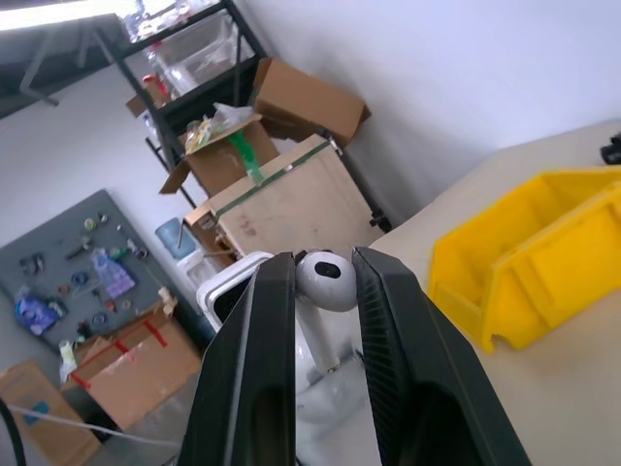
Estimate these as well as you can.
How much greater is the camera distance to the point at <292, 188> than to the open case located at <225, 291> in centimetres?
78.9 cm
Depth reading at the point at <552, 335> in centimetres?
30.8 cm
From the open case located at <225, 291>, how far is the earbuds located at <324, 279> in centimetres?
11.2 cm
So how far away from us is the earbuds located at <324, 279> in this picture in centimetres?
9.8 cm
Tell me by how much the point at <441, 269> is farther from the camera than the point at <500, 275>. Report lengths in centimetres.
11.7 cm
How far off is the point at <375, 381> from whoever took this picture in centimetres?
7.6 cm
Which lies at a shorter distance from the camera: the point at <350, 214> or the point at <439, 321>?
the point at <439, 321>
